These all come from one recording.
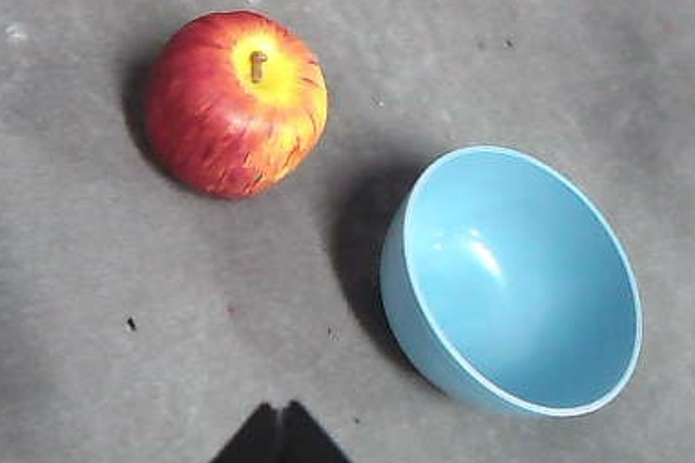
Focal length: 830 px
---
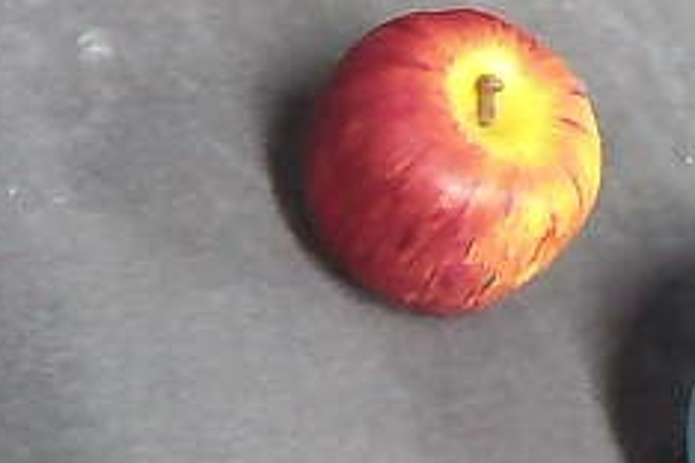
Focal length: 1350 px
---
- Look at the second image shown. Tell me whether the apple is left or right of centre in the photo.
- Right
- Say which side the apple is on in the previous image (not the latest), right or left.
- Left
